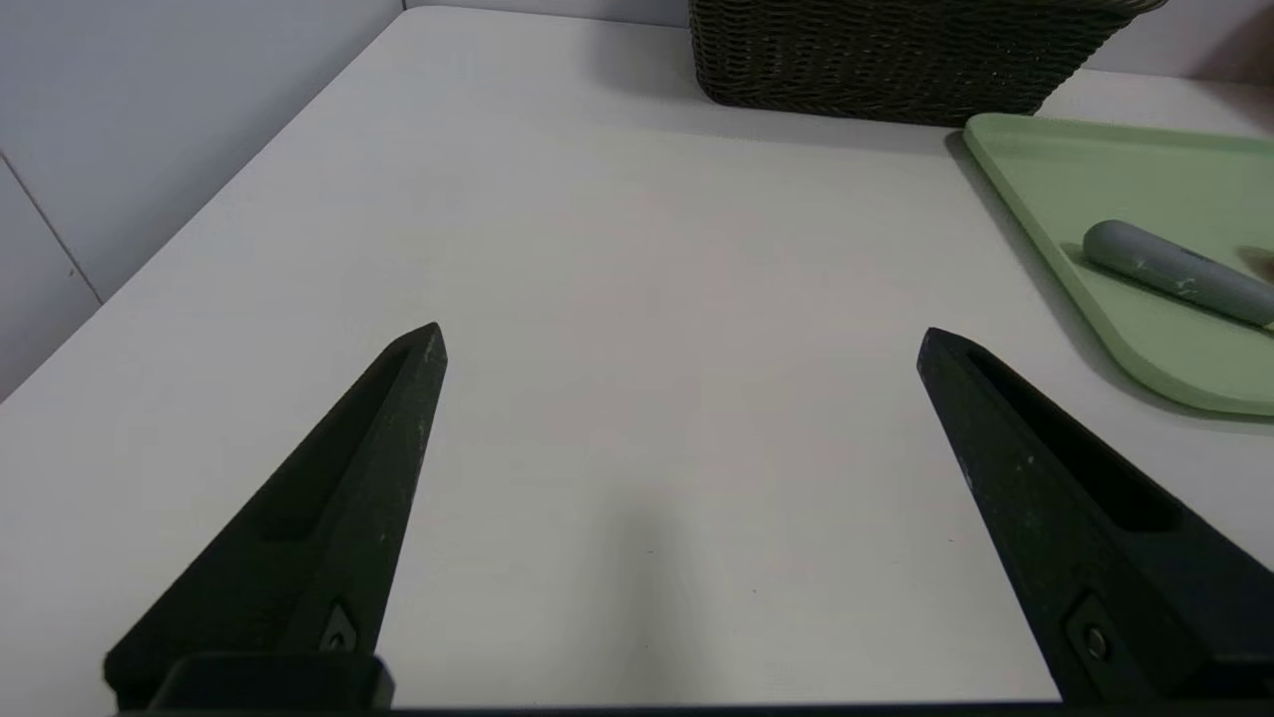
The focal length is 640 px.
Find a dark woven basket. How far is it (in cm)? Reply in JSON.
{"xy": [895, 61], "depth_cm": 40.1}
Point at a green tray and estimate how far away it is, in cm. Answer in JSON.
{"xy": [1145, 188], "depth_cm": 39.0}
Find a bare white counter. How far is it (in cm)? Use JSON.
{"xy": [617, 300], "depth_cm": 28.2}
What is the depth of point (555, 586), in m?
0.18
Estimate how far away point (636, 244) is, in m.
0.31
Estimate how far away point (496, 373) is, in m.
0.24
